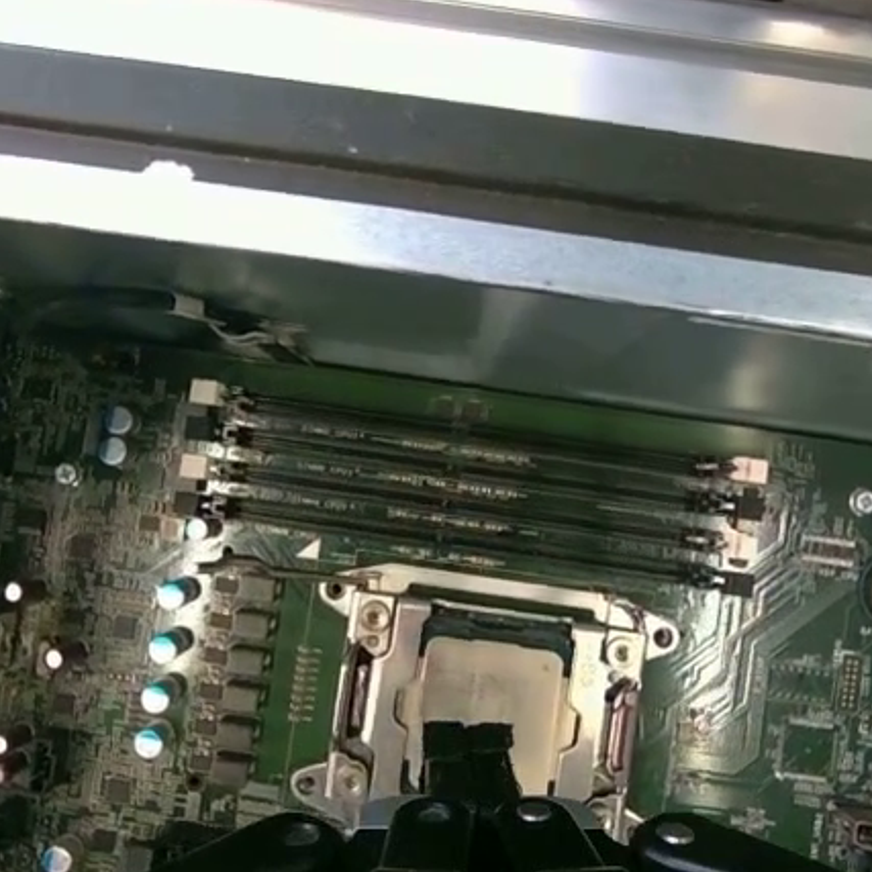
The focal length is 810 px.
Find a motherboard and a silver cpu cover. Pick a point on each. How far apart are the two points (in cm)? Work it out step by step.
Motherboard: at (209, 591), depth ≈ 23.1 cm
Silver cpu cover: at (542, 660), depth ≈ 22.2 cm
Difference across the image ≈ 9.5 cm
Depth difference = 23.1 - 22.2 = 0.9 cm
Distance = √(difference across the image² + depth difference²) = √(9.5² + 0.9²) = 9.5 cm
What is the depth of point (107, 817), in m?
0.229
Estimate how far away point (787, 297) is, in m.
0.085
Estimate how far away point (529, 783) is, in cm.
22.0
